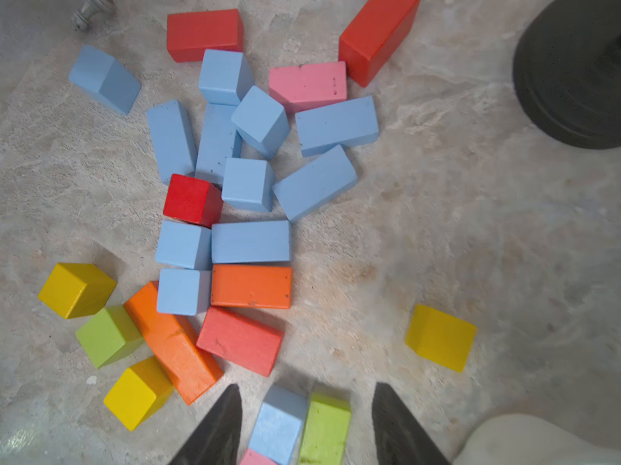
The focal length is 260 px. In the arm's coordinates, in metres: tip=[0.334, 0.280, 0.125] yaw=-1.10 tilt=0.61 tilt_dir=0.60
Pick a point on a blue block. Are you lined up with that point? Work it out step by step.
Blue block: at (280, 422)
Spot straight below the gripper: (321, 337)
Error right in the picture ≈ -0.026 m
Error up in the picture ≈ -0.049 m
Picture right, in the arm's axes = (cos(yaw), sin(yaw)) = (cos(-1.10), sin(-1.10)) = (0.454, -0.891)
Picture up, in the arm's axes = (-sin(yaw), cos(yaw)) = (0.891, 0.454)
Move = error right × picture right + error up × picture up = -0.026 × (0.454, -0.891) + (-0.049) × (0.891, 0.454) = (-0.055, 0.001) m
Target = tip + move = (0.334, 0.280) + (-0.055, 0.001) = (0.279, 0.281) m
Distance to move = √((-0.055)² + 0.001²) = 0.055 m
Lined up (within 0.02 m)? 0.055 ≥ 0.02, so no
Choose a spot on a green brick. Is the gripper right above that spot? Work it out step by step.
Green brick: at (325, 428)
Spot straight below the gripper: (321, 337)
Error right in the picture ≈ 0.004 m
Error up in the picture ≈ -0.057 m
Picture right, in the arm's axes = (cos(yaw), sin(yaw)) = (cos(-1.10), sin(-1.10)) = (0.454, -0.891)
Picture up, in the arm's axes = (-sin(yaw), cos(yaw)) = (0.891, 0.454)
Move = error right × picture right + error up × picture up = 0.004 × (0.454, -0.891) + (-0.057) × (0.891, 0.454) = (-0.049, -0.029) m
Target = tip + move = (0.334, 0.280) + (-0.049, -0.029) = (0.285, 0.251) m
Distance to move = √((-0.049)² + (-0.029)²) = 0.057 m
Lined up (within 0.02 m)? 0.057 ≥ 0.02, so no
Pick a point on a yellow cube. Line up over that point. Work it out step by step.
Yellow cube: at (441, 337)
Spot straight below the gripper: (321, 337)
Error right in the picture ≈ 0.079 m
Error up in the picture ≈ 0.007 m
Picture right, in the arm's axes = (cos(yaw), sin(yaw)) = (cos(-1.10), sin(-1.10)) = (0.454, -0.891)
Picture up, in the arm's axes = (-sin(yaw), cos(yaw)) = (0.891, 0.454)
Move = error right × picture right + error up × picture up = 0.079 × (0.454, -0.891) + 0.007 × (0.891, 0.454) = (0.042, -0.067) m
Target = tip + move = (0.334, 0.280) + (0.042, -0.067) = (0.376, 0.213) m
Distance to move = √(0.042² + (-0.067)²) = 0.079 m
Lined up to begin with (within 0.02 m)? 0.079 ≥ 0.02, so no
